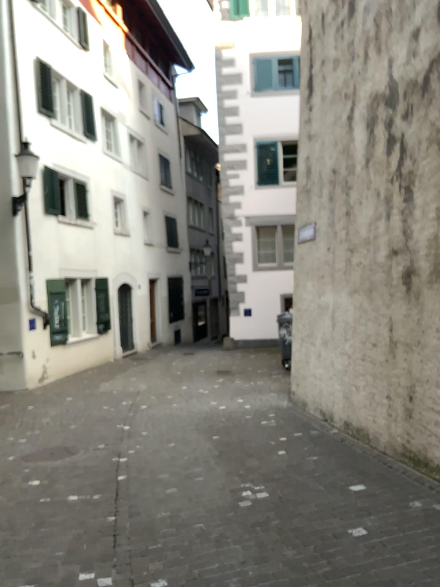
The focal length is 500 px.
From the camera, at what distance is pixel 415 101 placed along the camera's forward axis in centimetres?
419

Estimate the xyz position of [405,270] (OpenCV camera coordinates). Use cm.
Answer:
(165, -15, 438)

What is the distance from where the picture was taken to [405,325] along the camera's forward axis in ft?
14.4

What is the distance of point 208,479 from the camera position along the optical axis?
447 cm

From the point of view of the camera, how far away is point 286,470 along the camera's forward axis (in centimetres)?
450

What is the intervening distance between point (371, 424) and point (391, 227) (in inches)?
75.7

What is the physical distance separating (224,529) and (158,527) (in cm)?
49

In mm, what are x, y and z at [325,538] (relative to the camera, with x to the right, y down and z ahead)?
(664, 1570, 3096)

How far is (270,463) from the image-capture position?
15.6ft

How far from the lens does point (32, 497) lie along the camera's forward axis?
171 inches

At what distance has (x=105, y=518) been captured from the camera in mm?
3760

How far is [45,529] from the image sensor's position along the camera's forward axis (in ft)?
11.8

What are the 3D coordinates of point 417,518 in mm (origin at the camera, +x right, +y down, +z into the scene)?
(1317, 1536, 3299)

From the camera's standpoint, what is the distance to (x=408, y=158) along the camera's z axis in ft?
14.0

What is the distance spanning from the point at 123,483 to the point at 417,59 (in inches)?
178
